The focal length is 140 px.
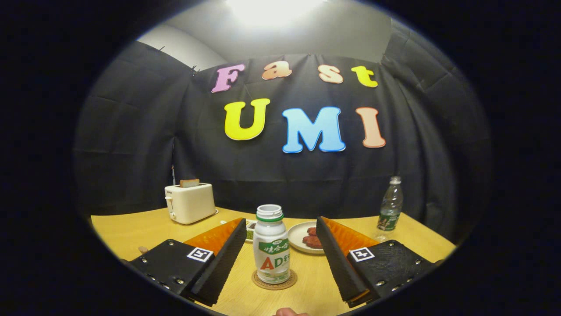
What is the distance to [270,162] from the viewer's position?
2.402 ft

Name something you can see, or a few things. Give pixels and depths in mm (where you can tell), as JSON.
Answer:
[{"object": "green label", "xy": [388, 221], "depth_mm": 276}, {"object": "round brown cork coaster", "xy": [274, 282]}, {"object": "cream two-slot toaster", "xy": [189, 203], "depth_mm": 413}, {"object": "round white plate", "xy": [300, 237], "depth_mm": 365}, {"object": "pale wooden counter", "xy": [131, 228]}, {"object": "small white dish", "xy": [248, 225]}]

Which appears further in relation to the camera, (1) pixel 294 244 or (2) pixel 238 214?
(2) pixel 238 214

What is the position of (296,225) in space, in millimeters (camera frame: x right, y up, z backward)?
(41, -219, -407)

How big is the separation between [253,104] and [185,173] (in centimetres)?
66.5

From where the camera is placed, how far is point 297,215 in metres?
0.699

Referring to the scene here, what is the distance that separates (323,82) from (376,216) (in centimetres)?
86.1

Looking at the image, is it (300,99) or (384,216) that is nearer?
(384,216)

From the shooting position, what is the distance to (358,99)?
2.214 feet

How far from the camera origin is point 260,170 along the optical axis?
0.737m

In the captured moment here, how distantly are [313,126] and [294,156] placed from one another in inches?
8.19

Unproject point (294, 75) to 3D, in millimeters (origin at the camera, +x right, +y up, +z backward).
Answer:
(70, 632, -740)

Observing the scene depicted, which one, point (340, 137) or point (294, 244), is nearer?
point (294, 244)

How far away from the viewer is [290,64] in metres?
0.750

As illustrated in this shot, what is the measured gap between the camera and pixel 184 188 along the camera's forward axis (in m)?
0.413

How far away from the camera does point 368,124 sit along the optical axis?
66.3cm

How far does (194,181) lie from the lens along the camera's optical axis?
0.516 meters

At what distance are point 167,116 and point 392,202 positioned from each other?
1.274 meters
